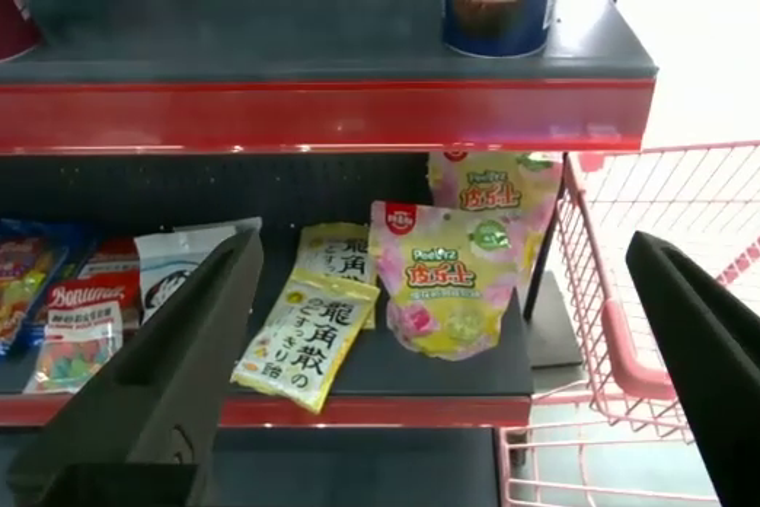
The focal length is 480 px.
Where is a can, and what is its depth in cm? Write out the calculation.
Location: (492, 28)
Endpoints: (443, 28), (549, 28)
Size in pixels = 549 - 443 = 106 px
Actual size ~ 6.1 cm
Depth = focal length * actual size / size in pixels = 480 * 6.1 / 106 = 27.6 cm
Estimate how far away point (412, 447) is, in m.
0.94
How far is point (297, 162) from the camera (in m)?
0.69
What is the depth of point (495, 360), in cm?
62.3
